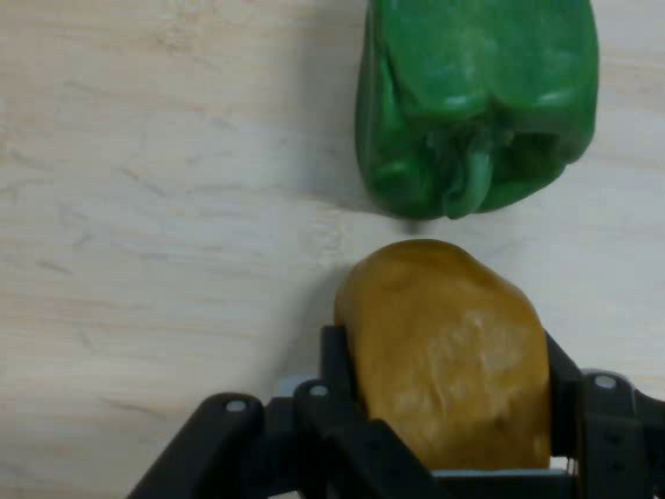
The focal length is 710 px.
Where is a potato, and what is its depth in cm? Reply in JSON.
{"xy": [451, 350], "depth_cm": 15.7}
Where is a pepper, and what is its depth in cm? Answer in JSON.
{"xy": [475, 100], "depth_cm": 15.3}
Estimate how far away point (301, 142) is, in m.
0.213
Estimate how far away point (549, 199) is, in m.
0.212
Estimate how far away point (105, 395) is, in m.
0.195
